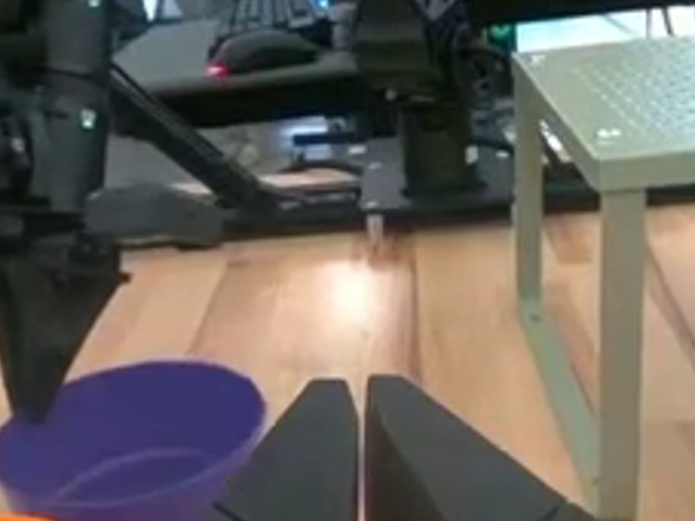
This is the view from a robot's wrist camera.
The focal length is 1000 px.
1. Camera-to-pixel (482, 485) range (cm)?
around 8 cm
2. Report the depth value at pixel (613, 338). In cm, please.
around 38 cm
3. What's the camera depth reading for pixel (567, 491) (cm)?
around 43 cm
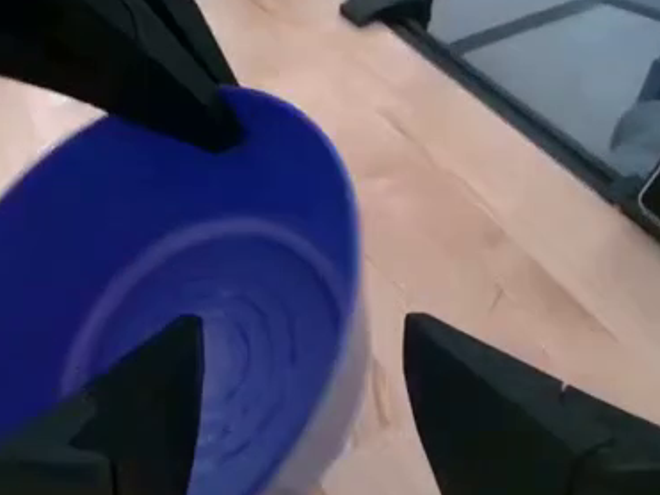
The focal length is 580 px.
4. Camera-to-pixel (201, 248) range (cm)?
around 16 cm
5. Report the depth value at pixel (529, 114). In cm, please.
around 35 cm
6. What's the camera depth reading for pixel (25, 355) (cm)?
around 15 cm
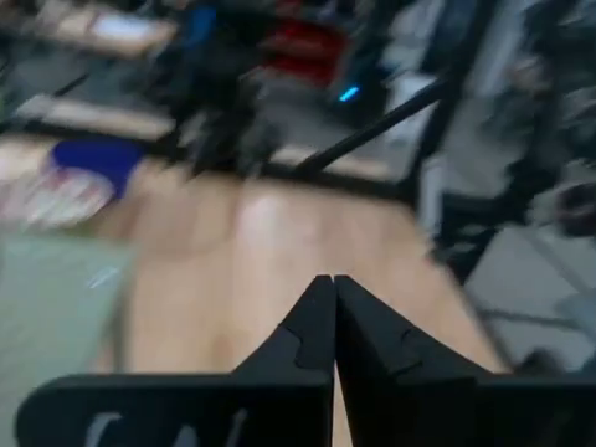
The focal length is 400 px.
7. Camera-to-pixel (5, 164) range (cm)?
around 58 cm
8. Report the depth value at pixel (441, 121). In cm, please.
around 72 cm
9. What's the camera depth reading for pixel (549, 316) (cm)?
around 217 cm
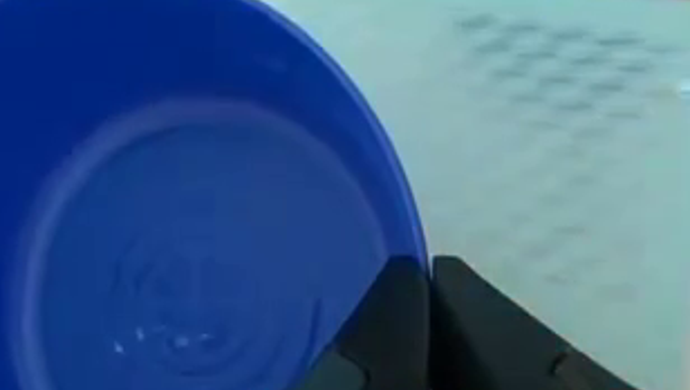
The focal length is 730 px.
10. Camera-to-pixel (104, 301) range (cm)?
around 16 cm
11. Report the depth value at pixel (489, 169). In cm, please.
around 24 cm
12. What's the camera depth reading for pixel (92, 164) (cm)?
around 16 cm
